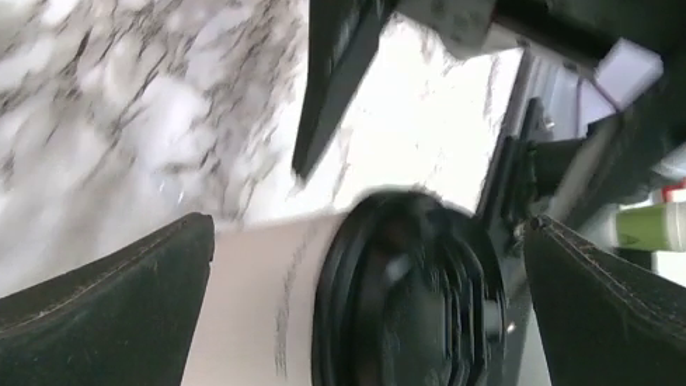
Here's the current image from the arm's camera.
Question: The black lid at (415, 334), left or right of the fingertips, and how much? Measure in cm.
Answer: 1.4 cm right

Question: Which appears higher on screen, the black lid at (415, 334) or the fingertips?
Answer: the fingertips

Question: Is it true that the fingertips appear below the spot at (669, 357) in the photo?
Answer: no

